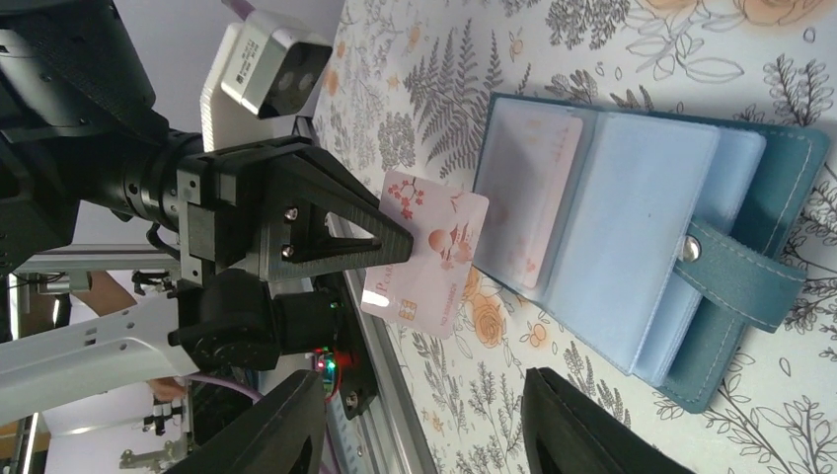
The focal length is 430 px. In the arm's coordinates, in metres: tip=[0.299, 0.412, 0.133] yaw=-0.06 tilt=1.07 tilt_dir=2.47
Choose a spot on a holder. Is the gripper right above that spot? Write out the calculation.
Holder: pixel (780, 178)
Where the gripper would land: (680, 345)
Offset right in the image: about 0.031 m
Offset up in the image: about 0.056 m
Image right, in the arm's axes = (cos(yaw), sin(yaw)) = (cos(-0.06), sin(-0.06)) = (0.998, -0.060)
Image up, in the arm's axes = (-sin(yaw), cos(yaw)) = (0.060, 0.998)
Move = offset right * image right + offset up * image up = 0.031 * (0.998, -0.060) + 0.056 * (0.060, 0.998) = (0.034, 0.054) m
Target = tip + move = (0.299, 0.412) + (0.034, 0.054) = (0.333, 0.466) m
Length of the move = sqrt(0.034^2 + 0.054^2) = 0.064 m
Lined up (within 0.02 m)? 0.064 >= 0.02, so no
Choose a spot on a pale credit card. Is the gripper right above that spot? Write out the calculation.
Pale credit card: pixel (424, 247)
Where the gripper would land: (680, 345)
Offset right in the image: about -0.105 m
Offset up in the image: about 0.041 m
Image right, in the arm's axes = (cos(yaw), sin(yaw)) = (cos(-0.06), sin(-0.06)) = (0.998, -0.060)
Image up, in the arm's axes = (-sin(yaw), cos(yaw)) = (0.060, 0.998)
Move = offset right * image right + offset up * image up = -0.105 * (0.998, -0.060) + 0.041 * (0.060, 0.998) = (-0.102, 0.047) m
Target = tip + move = (0.299, 0.412) + (-0.102, 0.047) = (0.197, 0.459) m
Length of the move = sqrt((-0.102)^2 + 0.047^2) = 0.112 m
Lined up (within 0.02 m)? 0.112 >= 0.02, so no
